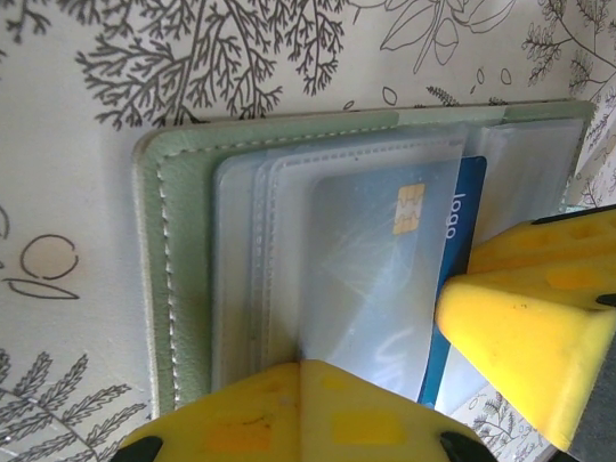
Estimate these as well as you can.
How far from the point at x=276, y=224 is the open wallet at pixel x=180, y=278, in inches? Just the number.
0.7

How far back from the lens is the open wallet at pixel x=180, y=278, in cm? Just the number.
7.4

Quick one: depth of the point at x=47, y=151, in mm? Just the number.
58

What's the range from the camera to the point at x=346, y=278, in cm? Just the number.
9.4

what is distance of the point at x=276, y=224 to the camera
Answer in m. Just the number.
0.079

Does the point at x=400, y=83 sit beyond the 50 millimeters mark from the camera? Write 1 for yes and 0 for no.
1

